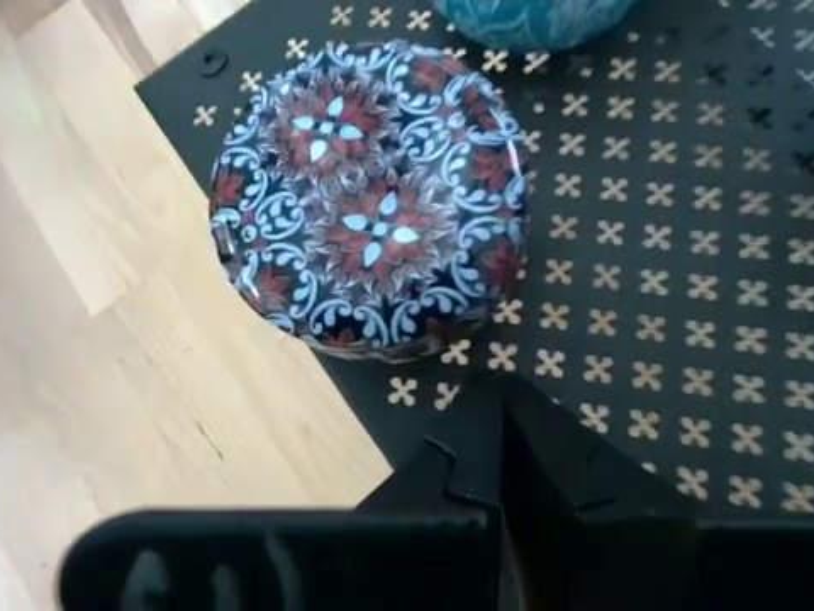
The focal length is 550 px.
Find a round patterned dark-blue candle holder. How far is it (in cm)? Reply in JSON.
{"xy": [368, 194], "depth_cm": 9.8}
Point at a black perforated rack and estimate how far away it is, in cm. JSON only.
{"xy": [723, 323], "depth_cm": 12.8}
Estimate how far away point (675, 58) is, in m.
0.142
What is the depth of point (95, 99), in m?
0.324
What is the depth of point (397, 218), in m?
0.096
